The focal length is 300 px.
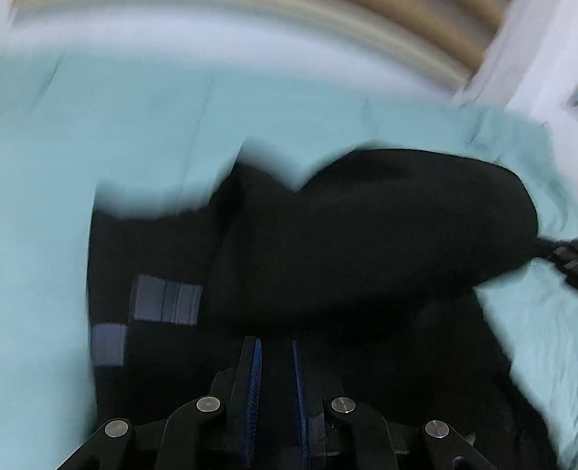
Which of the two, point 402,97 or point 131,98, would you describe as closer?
point 131,98

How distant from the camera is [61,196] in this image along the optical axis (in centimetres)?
27.7

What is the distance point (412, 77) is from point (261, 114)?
0.634m

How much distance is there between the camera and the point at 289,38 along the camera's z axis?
680mm

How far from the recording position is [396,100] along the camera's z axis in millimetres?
778

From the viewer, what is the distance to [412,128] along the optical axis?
0.723 m

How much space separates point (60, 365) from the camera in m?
0.164

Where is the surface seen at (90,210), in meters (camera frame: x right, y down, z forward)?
(-0.218, -0.033, 0.280)

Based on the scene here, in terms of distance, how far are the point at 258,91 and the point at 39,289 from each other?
1.847 ft

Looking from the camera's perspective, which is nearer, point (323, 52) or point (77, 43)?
point (77, 43)

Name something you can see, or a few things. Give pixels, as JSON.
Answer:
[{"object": "black garment", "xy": [334, 236]}]

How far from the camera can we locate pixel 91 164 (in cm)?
33.0

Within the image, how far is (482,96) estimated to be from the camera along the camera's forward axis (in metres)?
0.884

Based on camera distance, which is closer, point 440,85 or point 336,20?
point 336,20

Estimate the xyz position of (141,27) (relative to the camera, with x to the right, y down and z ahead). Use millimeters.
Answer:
(-344, -513, 536)

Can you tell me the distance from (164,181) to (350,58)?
698 millimetres

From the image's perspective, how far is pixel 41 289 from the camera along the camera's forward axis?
0.197 metres

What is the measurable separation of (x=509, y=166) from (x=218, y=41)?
0.863 m
